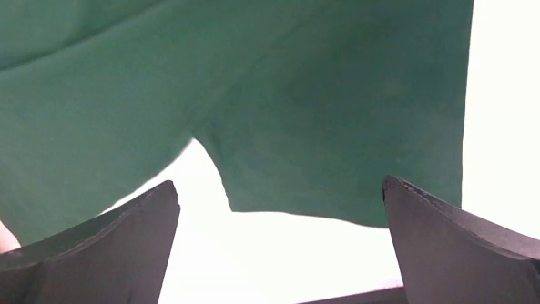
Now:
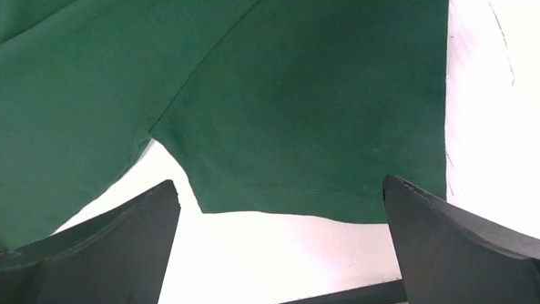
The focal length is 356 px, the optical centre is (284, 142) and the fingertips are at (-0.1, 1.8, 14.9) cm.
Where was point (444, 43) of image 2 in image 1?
[466, 66]
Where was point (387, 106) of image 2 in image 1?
[410, 120]
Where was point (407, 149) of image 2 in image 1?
[427, 160]
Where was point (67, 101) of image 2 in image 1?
[115, 102]
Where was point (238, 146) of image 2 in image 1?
[271, 150]
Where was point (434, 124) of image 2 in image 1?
[453, 137]
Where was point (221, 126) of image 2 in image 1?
[257, 132]
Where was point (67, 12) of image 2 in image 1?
[125, 25]
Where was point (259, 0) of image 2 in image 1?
[301, 21]
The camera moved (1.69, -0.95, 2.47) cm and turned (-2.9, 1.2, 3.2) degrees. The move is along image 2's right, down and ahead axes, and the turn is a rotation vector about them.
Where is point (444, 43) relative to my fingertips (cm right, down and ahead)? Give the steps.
Same point in image 1: (466, 66)
Lens distortion: small
Without the rotation = (466, 66) rotated by (2.9, -1.2, -3.2) degrees = (454, 38)
Parallax in x = 454 − 444 = 10 px
Pixels from centre = 454 − 284 = 170 px
Depth = (focal length × move right − pixels from centre × move ahead) / parallax = (356 × 1.69 − 170 × 2.47) / 10 = (601.64 − 419.9) / 10 = 181.74 / 10 = 18.2 cm
Right of the camera = (x − centre x) × depth / focal length = (444 − 284) × 18.2 / 356 = 8.2 cm
Down from the camera = (y − centre y) × depth / focal length = (43 − 142) × 18.2 / 356 = -5.1 cm
Offset = (right, down, depth) − fingertips = (8.2, -5.1, 18.2) − (-0.1, 1.8, 14.9) = (8.3, -6.9, 3.3) cm
Between the fingers? no
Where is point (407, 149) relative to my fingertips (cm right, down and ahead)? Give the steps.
Same point in image 1: (427, 160)
Lens distortion: small
Without the rotation = (427, 160) rotated by (2.9, -1.2, -3.2) degrees = (419, 134)
Parallax in y = 134 − 149 = -15 px
Pixels from centre = 134 − 142 = -8 px
Depth = (focal length × move down − pixels from centre × move ahead) / parallax = (356 × (-0.95) − (-8) × 2.47) / (-15) = (-338.2 − (-19.76)) / (-15) = -318.44 / (-15) = 21.2 cm
Right of the camera = (x − centre x) × depth / focal length = (407 − 284) × 21.2 / 356 = 7.3 cm
Down from the camera = (y − centre y) × depth / focal length = (149 − 142) × 21.2 / 356 = 0.4 cm
Offset = (right, down, depth) − fingertips = (7.3, 0.4, 21.2) − (-0.1, 1.8, 14.9) = (7.4, -1.4, 6.3) cm
Between the fingers? no
